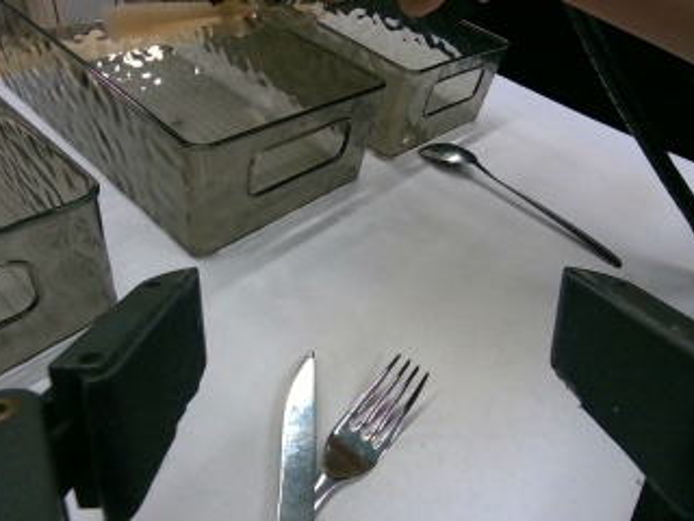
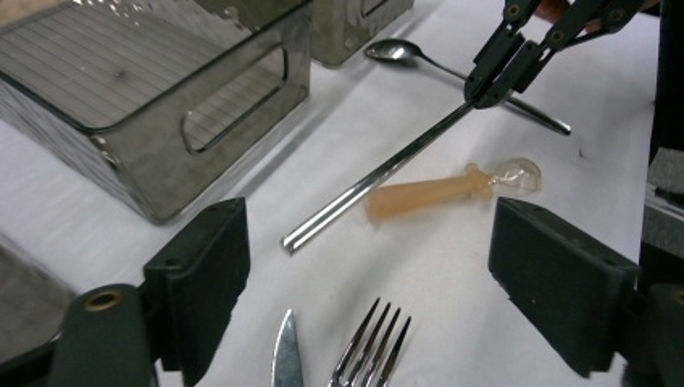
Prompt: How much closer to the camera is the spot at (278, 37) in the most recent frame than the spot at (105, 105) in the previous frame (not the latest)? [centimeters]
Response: 6.0 centimeters

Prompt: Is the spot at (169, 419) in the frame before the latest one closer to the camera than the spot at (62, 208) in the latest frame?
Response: yes

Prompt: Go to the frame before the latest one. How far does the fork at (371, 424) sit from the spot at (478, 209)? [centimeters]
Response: 20.6 centimeters

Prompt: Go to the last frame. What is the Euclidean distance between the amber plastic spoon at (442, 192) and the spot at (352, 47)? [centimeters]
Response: 15.7 centimeters

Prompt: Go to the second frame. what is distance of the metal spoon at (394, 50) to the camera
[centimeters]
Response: 30.5 centimeters

